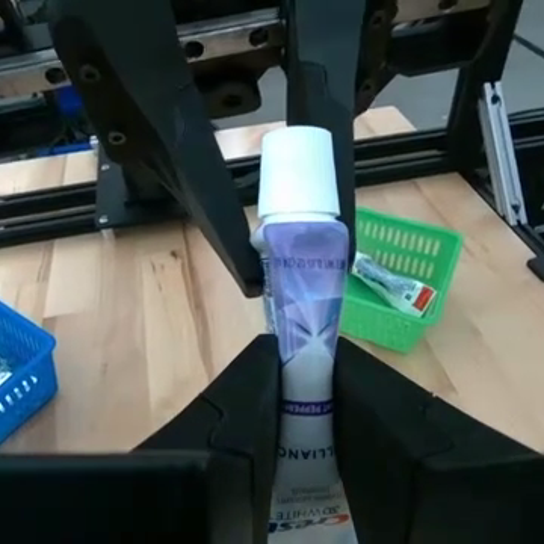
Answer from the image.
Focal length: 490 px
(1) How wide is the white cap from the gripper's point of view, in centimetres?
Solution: about 1.5 centimeters
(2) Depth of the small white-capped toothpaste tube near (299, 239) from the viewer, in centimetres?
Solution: about 9.0 centimeters
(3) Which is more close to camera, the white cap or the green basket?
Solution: the white cap
